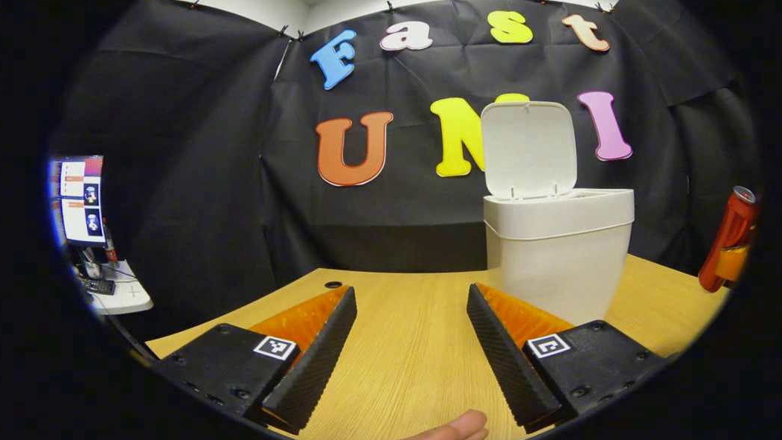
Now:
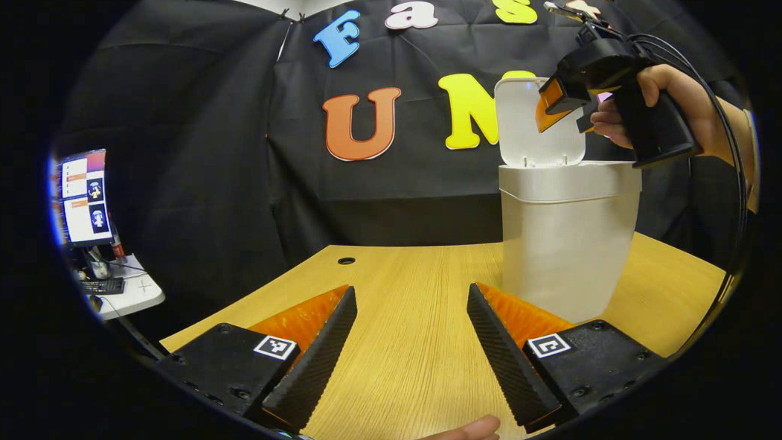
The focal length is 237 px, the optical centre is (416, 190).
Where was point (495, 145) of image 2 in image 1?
[484, 174]
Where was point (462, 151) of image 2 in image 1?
[452, 178]
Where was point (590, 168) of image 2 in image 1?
[577, 202]
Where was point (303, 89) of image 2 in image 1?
[297, 110]
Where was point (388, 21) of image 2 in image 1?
[383, 42]
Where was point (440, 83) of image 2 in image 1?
[432, 107]
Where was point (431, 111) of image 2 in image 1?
[423, 137]
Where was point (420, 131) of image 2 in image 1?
[411, 157]
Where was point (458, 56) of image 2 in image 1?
[451, 79]
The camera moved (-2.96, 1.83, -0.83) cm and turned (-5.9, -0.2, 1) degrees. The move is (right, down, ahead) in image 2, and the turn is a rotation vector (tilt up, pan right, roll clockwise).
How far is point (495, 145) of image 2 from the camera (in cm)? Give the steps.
Same point in image 1: (484, 174)
Lens distortion: too large to triangulate
Depth by eye ≈ 69.5 cm
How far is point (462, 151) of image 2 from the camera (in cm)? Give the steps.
Same point in image 1: (452, 178)
Lens distortion: small
Without the rotation = (452, 178) rotated by (5.9, 0.2, -1) degrees = (453, 153)
Shift in x = 453 − 462 = -9 px, too small to triangulate
Depth by eye ≈ 72.1 cm
